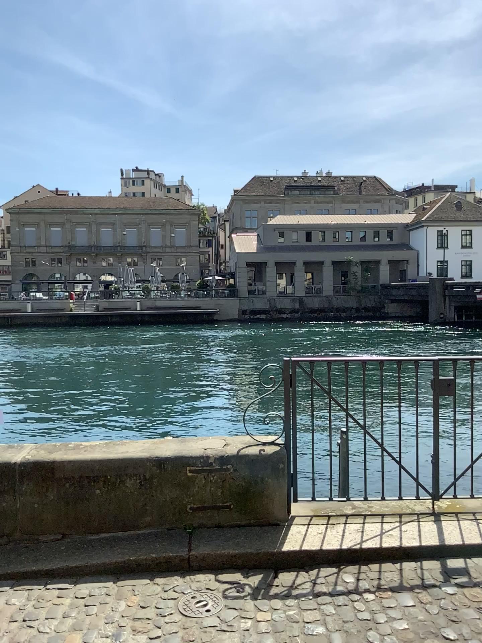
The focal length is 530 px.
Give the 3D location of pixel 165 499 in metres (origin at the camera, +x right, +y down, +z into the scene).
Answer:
(-0.49, 1.15, 3.41)

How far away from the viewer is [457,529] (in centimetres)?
322

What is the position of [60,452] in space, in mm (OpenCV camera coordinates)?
(-1156, 843, 3402)

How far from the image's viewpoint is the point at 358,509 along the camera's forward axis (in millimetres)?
3596

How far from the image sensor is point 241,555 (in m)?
3.07

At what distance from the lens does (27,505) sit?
11.0ft

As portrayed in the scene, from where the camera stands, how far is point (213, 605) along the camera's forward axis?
8.65ft

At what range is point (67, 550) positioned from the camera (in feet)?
10.5

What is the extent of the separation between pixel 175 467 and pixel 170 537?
0.42m

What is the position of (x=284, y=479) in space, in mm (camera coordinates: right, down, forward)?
(271, 1039, 3471)

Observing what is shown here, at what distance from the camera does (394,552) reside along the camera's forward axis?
3057 mm

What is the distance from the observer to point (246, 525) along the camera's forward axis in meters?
3.41

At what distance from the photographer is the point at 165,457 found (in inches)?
135

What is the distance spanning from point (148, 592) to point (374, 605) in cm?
115
